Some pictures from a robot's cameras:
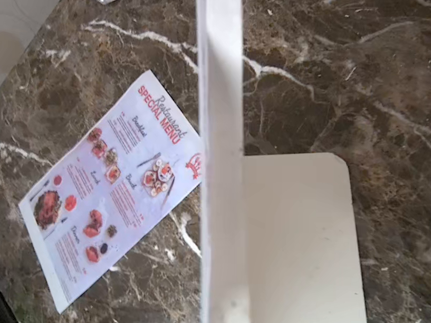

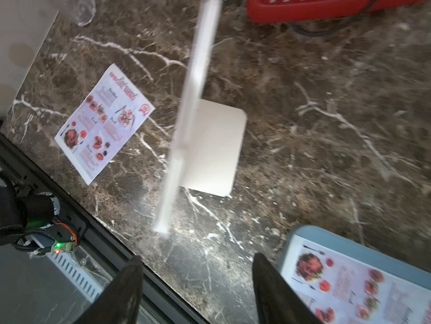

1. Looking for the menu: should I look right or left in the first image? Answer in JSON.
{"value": "left"}
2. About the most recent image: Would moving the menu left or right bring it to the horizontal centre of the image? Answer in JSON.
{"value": "right"}
